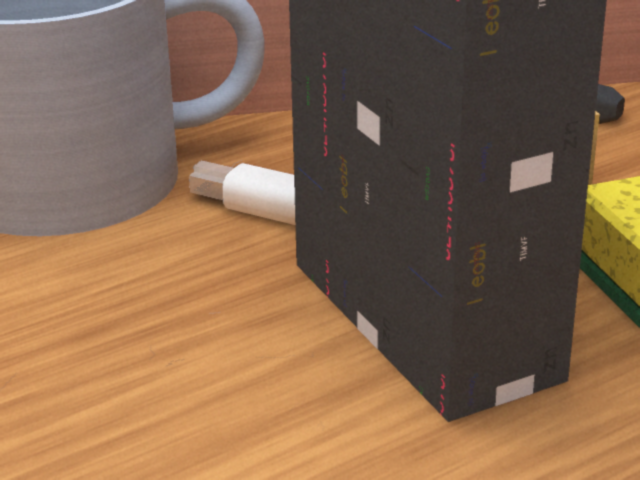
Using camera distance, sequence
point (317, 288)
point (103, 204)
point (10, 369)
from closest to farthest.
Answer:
point (10, 369), point (317, 288), point (103, 204)

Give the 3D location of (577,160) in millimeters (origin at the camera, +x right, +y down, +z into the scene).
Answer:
(64, -20, 314)

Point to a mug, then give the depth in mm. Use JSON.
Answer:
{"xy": [100, 108], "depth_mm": 411}

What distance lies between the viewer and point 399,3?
0.998ft

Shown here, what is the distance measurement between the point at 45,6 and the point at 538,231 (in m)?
0.234

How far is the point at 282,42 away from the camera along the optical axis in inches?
19.65

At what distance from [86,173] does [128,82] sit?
0.033 metres

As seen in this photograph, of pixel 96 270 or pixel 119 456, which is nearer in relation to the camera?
pixel 119 456

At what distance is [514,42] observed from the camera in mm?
288

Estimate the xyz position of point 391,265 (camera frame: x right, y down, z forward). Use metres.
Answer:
(0.019, 0.007, 0.343)

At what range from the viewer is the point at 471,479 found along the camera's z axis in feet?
1.036

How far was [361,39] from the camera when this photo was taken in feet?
1.073

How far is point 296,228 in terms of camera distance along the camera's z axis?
1.307ft

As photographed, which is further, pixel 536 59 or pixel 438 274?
pixel 438 274

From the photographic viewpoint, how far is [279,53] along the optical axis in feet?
1.644

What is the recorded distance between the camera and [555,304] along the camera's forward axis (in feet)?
1.094

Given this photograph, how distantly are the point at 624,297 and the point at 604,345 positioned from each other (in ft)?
0.065

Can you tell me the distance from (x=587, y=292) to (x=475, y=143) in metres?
0.112
